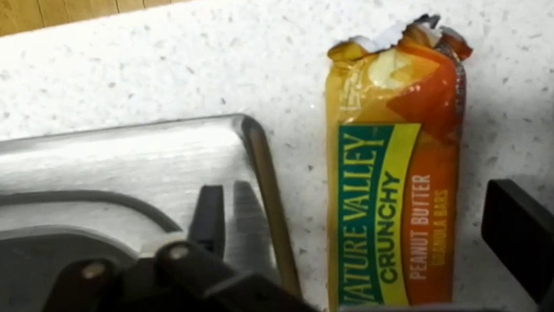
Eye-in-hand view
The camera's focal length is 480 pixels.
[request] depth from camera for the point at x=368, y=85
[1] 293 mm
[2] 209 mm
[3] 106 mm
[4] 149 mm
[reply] 4
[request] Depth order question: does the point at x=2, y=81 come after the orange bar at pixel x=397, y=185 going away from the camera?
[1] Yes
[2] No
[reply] 1
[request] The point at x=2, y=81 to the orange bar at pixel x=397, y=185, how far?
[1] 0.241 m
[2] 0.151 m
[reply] 2
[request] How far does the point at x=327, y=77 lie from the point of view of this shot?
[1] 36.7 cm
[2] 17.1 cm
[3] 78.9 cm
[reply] 2
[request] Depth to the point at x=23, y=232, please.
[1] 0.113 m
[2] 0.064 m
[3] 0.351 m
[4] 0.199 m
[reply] 4
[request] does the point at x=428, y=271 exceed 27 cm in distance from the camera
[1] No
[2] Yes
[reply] 1
